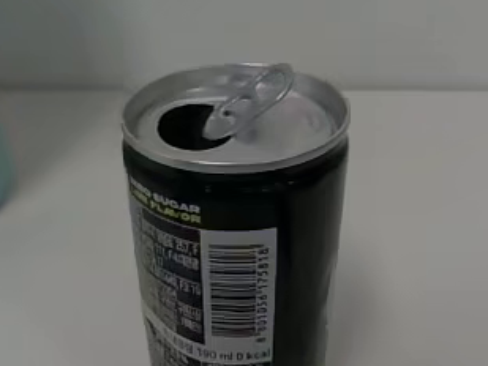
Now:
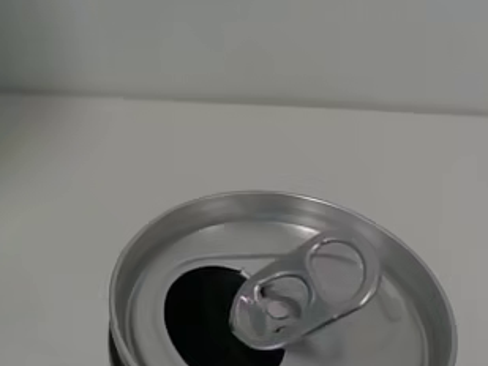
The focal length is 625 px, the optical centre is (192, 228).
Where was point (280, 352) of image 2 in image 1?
[227, 137]
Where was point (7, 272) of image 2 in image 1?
[80, 211]
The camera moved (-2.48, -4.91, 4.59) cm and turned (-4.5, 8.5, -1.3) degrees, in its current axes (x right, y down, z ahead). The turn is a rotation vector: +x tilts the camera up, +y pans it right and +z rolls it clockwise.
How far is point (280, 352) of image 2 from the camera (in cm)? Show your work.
In image 1: (227, 137)
Lens distortion: small
Without the rotation = (227, 137) rotated by (4.5, -8.5, 1.3) degrees = (137, 86)
Shift in y = 86 - 352 = -266 px
Pixels from centre = 86 - 228 = -142 px
Depth = (focal length * move down - pixels from centre * move ahead) / shift = (625 * (-4.91) - (-142) * 4.59) / (-266) = (-3068.75 - (-651.78)) / (-266) = -2416.97 / (-266) = 9.1 cm
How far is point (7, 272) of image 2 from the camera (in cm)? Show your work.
In image 1: (80, 211)
Lens distortion: small
Without the rotation = (80, 211) rotated by (4.5, -8.5, 1.3) degrees = (-19, 156)
Shift in y = 156 - 272 = -116 px
Pixels from centre = 156 - 228 = -72 px
Depth = (focal length * move down - pixels from centre * move ahead) / shift = (625 * (-4.91) - (-72) * 4.59) / (-116) = (-3068.75 - (-330.48)) / (-116) = -2738.27 / (-116) = 23.6 cm
